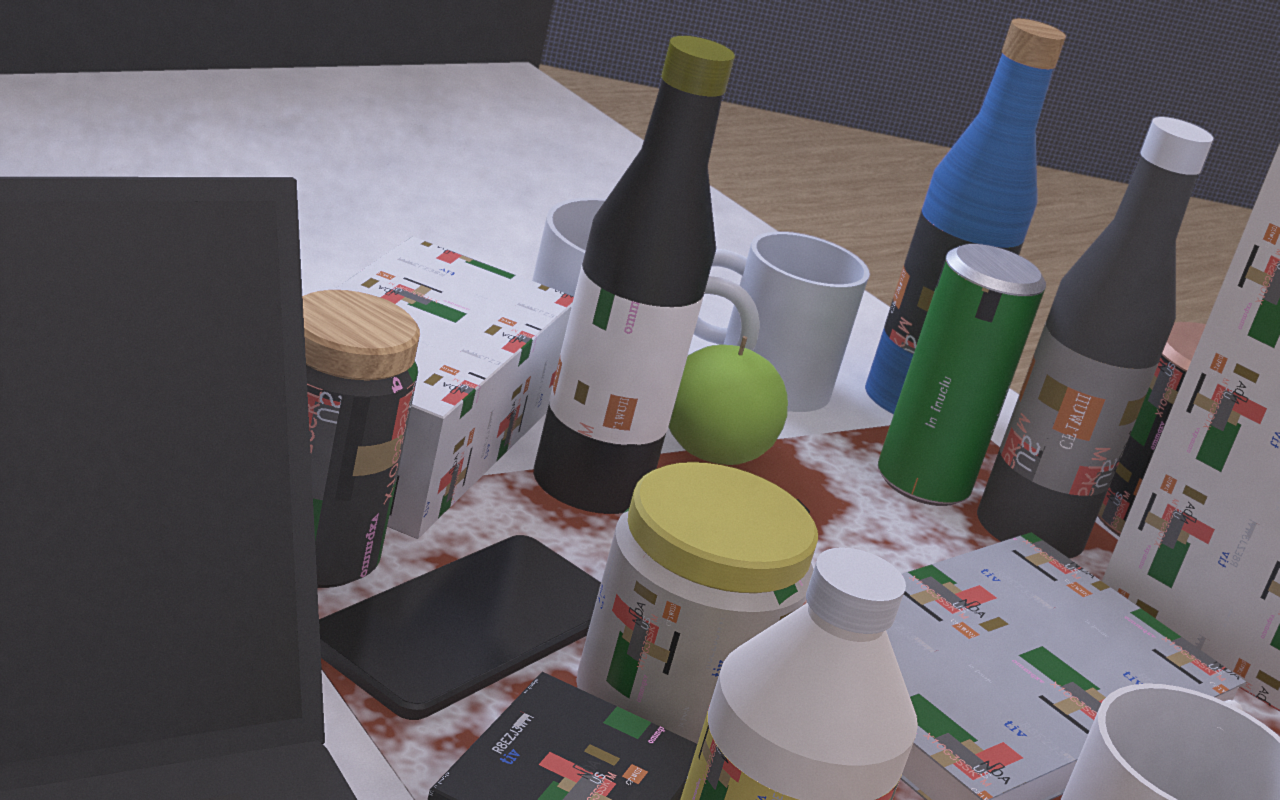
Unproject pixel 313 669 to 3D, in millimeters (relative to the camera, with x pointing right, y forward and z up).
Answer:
(-124, 744, -102)

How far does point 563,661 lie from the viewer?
2.775 ft

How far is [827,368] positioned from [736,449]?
0.12 metres

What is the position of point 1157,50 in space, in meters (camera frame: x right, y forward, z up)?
(0.924, 3.501, 0.624)

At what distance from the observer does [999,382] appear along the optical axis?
101.4cm

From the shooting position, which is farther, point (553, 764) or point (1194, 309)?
point (1194, 309)

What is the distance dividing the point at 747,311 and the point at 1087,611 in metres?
0.24

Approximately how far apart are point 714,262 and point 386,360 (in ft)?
1.13

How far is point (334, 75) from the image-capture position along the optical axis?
1.42 m

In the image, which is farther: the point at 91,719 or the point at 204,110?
the point at 204,110

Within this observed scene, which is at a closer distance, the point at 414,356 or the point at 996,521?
the point at 414,356

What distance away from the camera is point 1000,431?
1.15 meters

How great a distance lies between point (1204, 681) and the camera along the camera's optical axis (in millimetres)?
916

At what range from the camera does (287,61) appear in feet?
4.61

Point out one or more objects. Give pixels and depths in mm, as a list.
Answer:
- mug [796,309]: 1080 mm
- jar [355,423]: 808 mm

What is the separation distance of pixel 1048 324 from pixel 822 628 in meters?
0.41

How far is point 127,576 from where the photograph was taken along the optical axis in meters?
0.70

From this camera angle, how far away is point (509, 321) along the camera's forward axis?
97.3 cm
